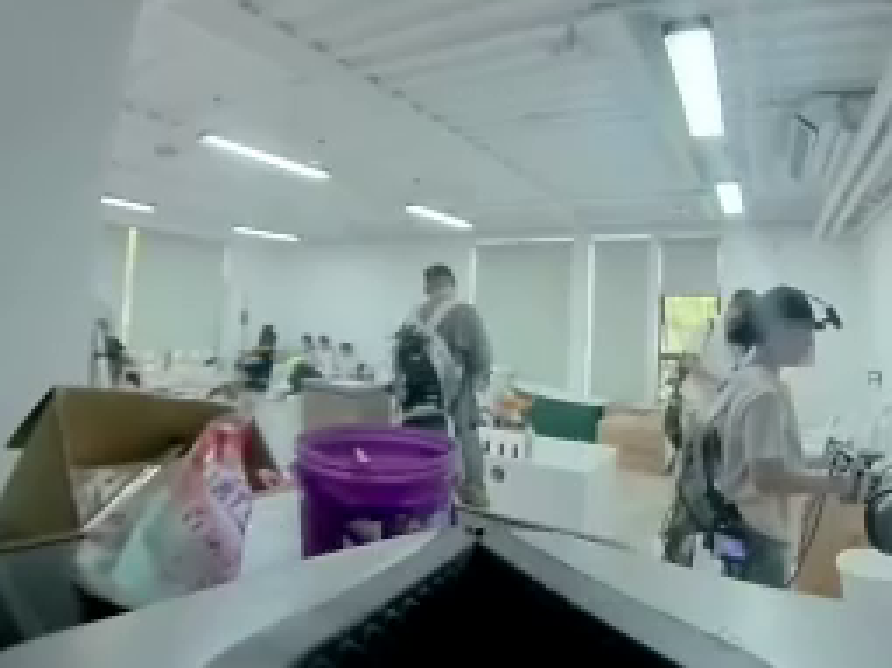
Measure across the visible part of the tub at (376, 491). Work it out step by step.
True span ≈ 13.9 cm
Edges: (299, 492), (453, 477)
Span in pixels = sqrt((453 - 299)^2 + (492 - 477)^2) = 155 px
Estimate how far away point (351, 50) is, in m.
2.850
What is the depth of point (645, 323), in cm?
510.5
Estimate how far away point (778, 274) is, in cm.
458.0
